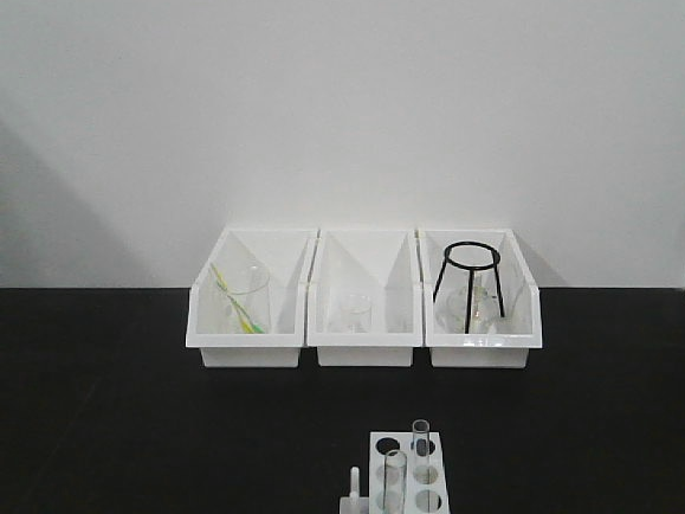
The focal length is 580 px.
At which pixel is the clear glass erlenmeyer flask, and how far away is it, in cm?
(472, 308), 87.2 cm
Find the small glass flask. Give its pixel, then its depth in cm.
(355, 317), 89.7 cm
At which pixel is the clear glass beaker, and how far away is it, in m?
(251, 283), 0.971 m
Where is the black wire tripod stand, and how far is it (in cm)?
(448, 262), 95.4 cm
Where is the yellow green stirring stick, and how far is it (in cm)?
(245, 319), 86.3 cm
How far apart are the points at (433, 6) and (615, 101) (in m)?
0.31
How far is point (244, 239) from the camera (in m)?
0.95
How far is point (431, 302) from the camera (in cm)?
78.5
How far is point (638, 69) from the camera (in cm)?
85.6
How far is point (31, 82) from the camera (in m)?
0.86
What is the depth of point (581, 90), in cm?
87.0
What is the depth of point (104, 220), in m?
0.96
